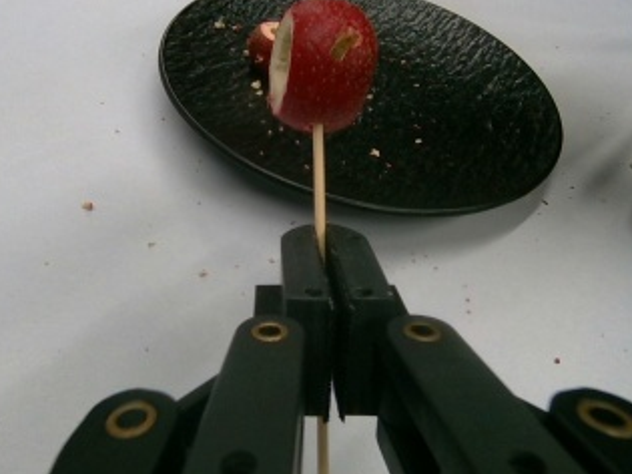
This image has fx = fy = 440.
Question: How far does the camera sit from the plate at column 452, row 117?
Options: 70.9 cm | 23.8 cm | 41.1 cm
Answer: 23.8 cm

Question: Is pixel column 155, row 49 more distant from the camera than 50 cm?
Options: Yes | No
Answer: No

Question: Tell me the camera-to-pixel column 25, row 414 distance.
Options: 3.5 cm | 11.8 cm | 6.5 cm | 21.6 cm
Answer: 11.8 cm

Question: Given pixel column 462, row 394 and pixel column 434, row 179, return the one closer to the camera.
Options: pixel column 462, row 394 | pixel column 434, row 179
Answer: pixel column 462, row 394

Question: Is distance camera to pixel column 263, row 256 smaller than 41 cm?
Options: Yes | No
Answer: Yes

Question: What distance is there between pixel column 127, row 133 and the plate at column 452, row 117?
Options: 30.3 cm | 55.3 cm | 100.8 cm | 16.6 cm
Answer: 16.6 cm

